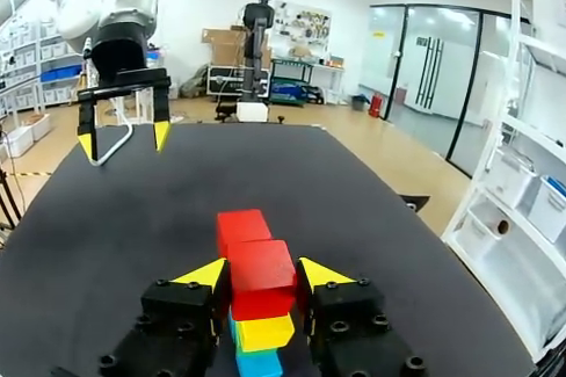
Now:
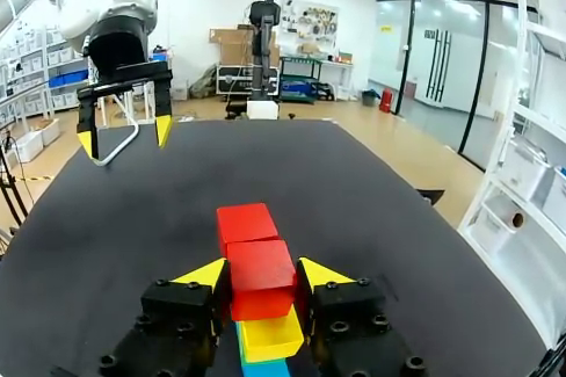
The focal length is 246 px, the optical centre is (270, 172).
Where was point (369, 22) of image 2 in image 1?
[362, 27]
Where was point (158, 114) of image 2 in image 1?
[157, 119]
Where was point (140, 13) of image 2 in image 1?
[141, 18]
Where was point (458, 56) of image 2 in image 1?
[449, 64]
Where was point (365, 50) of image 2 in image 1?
[357, 55]
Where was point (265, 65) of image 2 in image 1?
[256, 67]
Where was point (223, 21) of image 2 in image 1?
[216, 21]
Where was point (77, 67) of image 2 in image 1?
[69, 63]
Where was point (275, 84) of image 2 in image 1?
[265, 86]
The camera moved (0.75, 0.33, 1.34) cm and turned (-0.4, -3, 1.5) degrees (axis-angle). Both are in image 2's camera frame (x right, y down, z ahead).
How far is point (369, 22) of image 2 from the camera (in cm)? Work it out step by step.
In image 1: (362, 27)
Lens distortion: too large to triangulate
Depth by eye ≈ 405.7 cm
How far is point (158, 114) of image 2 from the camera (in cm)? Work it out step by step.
In image 1: (157, 119)
Lens distortion: too large to triangulate
Depth by eye ≈ 26.8 cm
